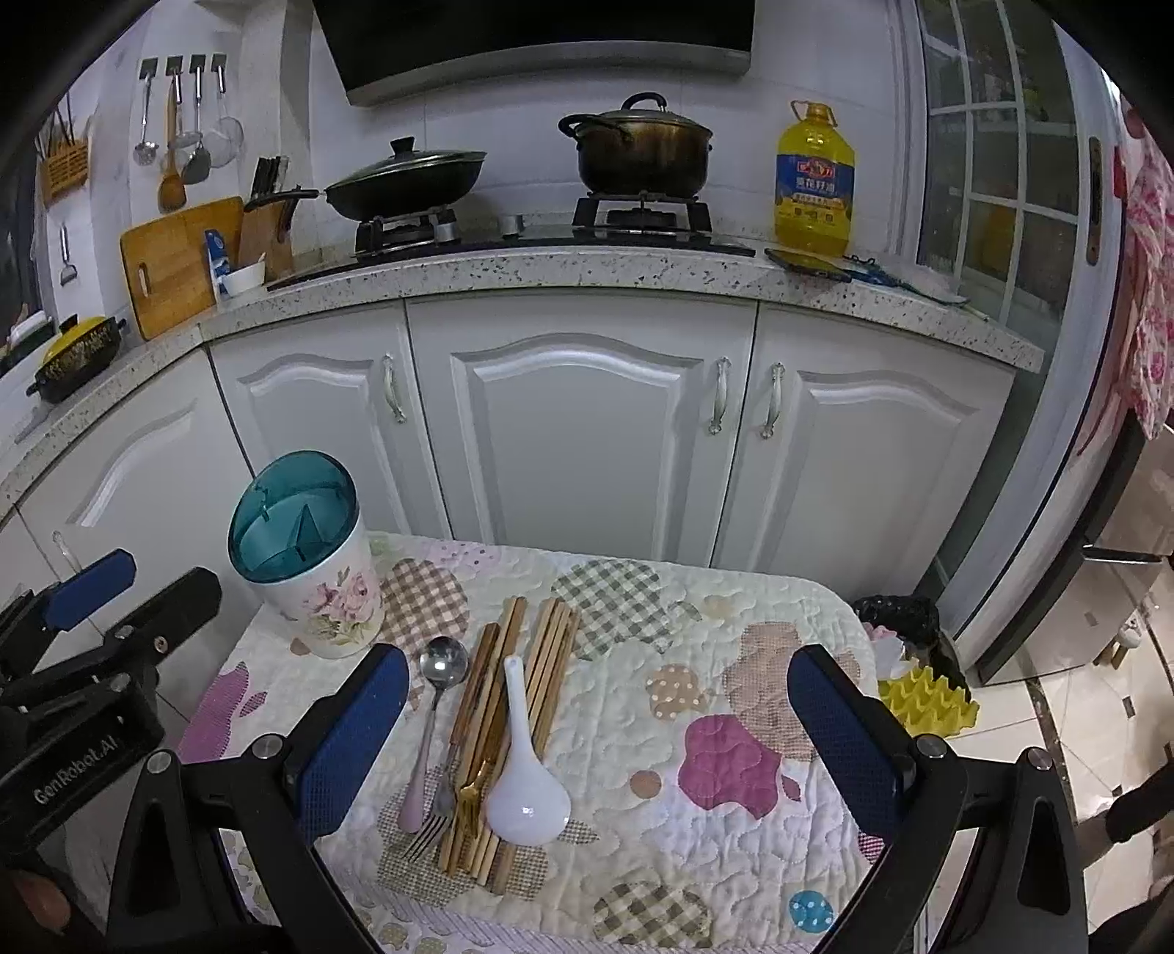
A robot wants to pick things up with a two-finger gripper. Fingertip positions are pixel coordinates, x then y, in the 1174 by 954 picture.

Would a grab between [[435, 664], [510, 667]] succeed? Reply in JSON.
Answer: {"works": false, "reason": "finger_hits_object"}

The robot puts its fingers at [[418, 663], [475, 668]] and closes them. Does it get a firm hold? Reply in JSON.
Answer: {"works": true}

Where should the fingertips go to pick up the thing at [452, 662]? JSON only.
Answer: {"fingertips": [[412, 680], [479, 650]]}

